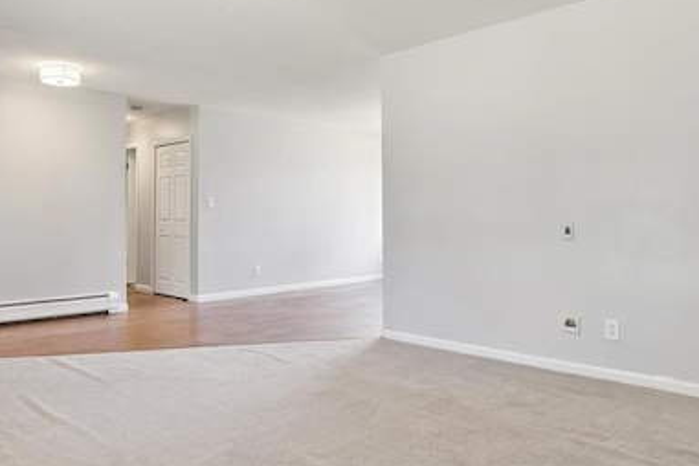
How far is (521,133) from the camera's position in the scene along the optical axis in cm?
402

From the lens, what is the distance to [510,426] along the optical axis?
9.16ft

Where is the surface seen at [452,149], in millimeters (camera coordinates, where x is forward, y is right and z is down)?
(4413, 759, -619)

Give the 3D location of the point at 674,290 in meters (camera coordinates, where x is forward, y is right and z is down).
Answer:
(3.37, 1.83, 0.33)

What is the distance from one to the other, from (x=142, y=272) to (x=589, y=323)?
245 inches

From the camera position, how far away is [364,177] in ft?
29.5

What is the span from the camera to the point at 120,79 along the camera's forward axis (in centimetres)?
573

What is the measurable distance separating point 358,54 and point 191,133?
301 centimetres

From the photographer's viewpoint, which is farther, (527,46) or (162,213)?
(162,213)

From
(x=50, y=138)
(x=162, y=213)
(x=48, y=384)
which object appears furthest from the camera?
(x=162, y=213)

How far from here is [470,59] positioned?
4309mm

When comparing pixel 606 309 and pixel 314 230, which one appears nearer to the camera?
pixel 606 309

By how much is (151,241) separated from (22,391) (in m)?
4.77

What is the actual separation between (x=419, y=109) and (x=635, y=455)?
2958 mm

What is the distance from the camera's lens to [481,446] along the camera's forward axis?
2.53 metres

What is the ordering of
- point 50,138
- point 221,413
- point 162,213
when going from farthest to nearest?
point 162,213, point 50,138, point 221,413

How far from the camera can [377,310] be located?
20.9ft

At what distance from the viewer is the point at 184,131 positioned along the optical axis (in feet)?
23.7

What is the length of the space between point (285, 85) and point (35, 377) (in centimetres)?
360

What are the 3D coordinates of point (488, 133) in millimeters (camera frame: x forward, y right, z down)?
(4194, 979, -703)

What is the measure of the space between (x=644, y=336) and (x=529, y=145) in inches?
55.0

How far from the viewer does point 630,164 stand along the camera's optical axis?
139 inches

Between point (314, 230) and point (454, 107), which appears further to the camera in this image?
point (314, 230)
